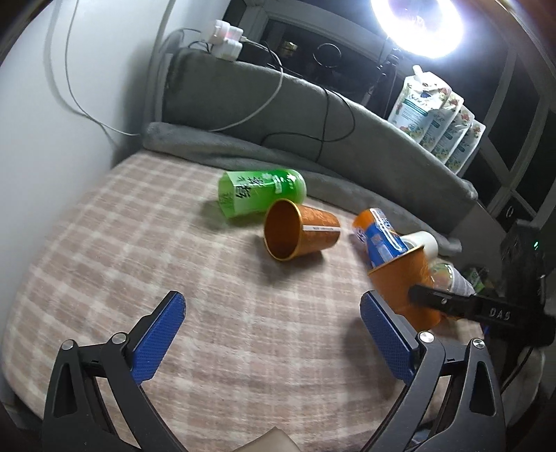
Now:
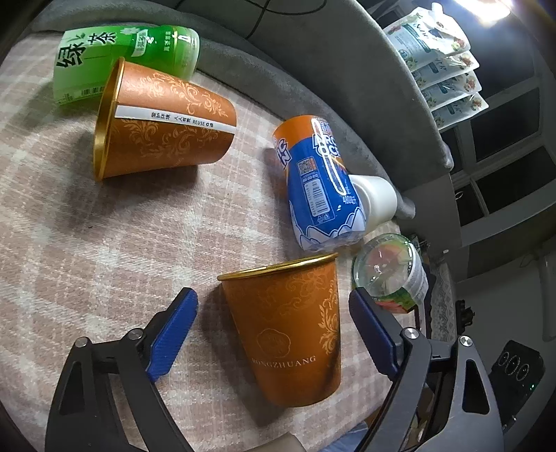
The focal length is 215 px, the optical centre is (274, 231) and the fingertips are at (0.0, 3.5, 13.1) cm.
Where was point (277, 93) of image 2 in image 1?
[345, 196]
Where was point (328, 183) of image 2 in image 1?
[390, 245]
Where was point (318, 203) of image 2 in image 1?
[387, 257]
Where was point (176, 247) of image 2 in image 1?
[324, 290]
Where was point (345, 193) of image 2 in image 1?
[401, 249]
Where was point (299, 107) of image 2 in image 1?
[360, 202]
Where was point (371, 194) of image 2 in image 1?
[417, 245]
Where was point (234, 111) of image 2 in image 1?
[336, 219]
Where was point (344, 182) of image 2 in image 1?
[398, 242]
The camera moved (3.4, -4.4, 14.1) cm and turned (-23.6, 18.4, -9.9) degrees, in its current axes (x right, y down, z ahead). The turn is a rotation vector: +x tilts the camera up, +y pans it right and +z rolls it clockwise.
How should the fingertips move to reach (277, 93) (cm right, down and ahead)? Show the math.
Same point in image 1: (345, 196)
Lens distortion: too large to triangulate
Depth ~ 22.4 cm
Right of the camera ~ 0.4 cm
Down from the camera ~ -17.0 cm
Offset = (right, down, depth) - fingertips = (0.4, -17.0, 22.4) - (0.0, 3.5, 13.1) = (0.4, -20.5, 9.3) cm
Between the fingers? no
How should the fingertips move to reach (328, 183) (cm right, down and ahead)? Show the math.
Same point in image 1: (390, 245)
Lens distortion: too large to triangulate
Depth ~ 16.4 cm
Right of the camera ~ 4.4 cm
Down from the camera ~ -3.8 cm
Offset = (right, down, depth) - fingertips = (4.4, -3.8, 16.4) - (0.0, 3.5, 13.1) = (4.4, -7.3, 3.3) cm
Between the fingers? no
